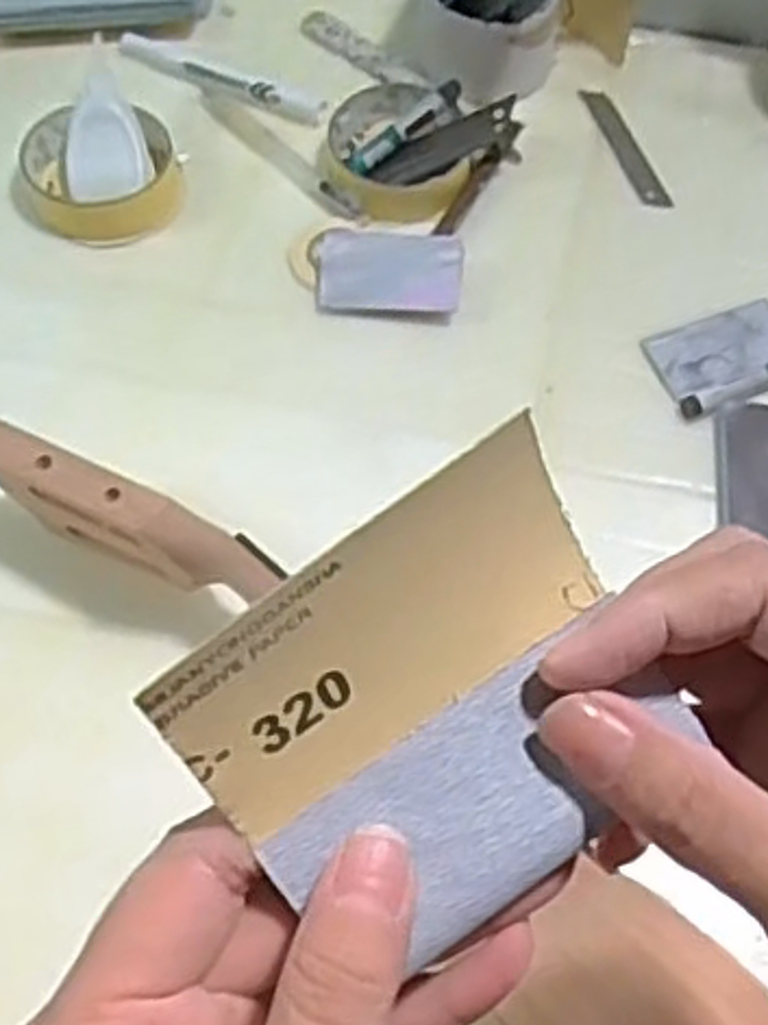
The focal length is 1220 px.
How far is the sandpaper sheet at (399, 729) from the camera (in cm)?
21.4
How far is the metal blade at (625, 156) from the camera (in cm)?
69.4
